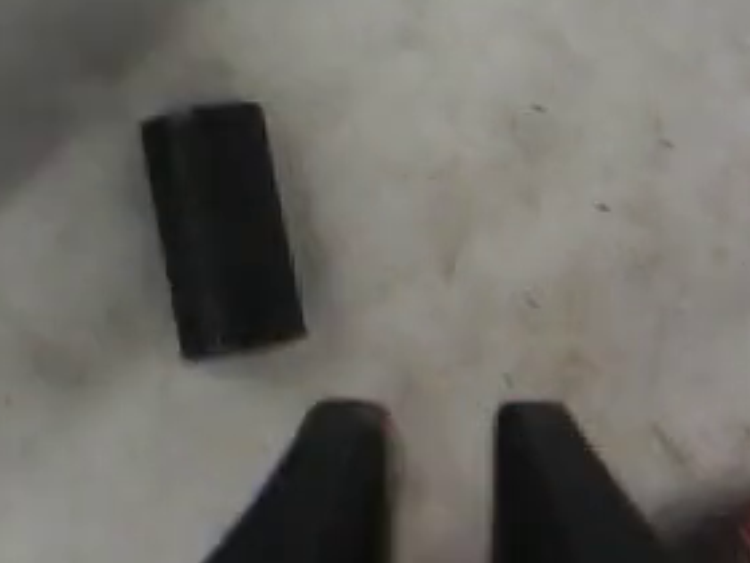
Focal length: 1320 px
Edge to edge, the black sleeve spans two centimetres.
Measured end to end, the black sleeve is approximately four centimetres.
The black sleeve has a depth from the camera of twenty centimetres.
